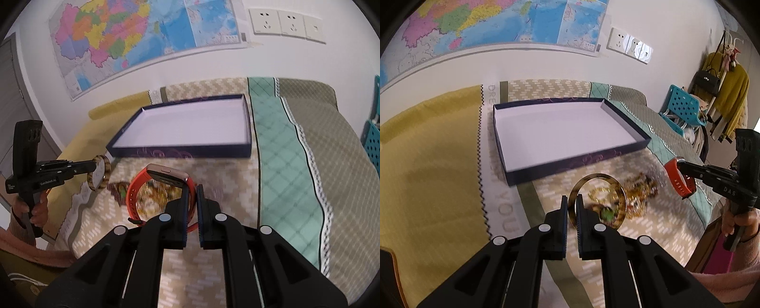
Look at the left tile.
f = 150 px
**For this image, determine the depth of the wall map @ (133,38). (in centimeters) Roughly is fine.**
36 centimeters from the camera.

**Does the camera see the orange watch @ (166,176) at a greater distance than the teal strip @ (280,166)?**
No

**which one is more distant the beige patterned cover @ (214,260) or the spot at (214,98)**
Looks like the spot at (214,98).

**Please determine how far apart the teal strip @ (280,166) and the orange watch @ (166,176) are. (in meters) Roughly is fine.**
I'd say 0.17 meters.

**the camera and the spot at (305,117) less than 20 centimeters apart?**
No

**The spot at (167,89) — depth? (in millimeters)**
Roughly 465 millimeters.

